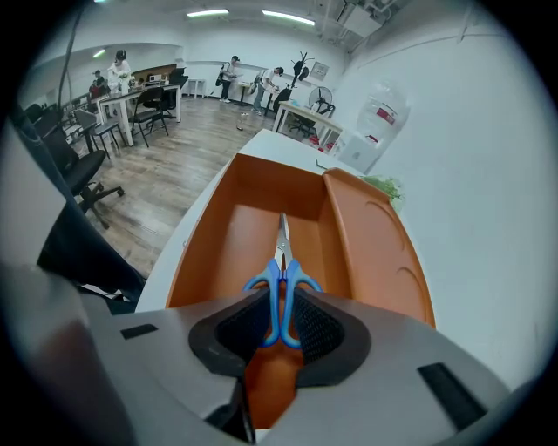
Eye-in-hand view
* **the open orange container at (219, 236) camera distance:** 14.1 cm
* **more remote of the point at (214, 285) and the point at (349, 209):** the point at (349, 209)
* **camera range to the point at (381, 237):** 13.5 cm
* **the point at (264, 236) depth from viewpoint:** 16.5 cm
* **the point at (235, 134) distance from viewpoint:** 197.9 cm
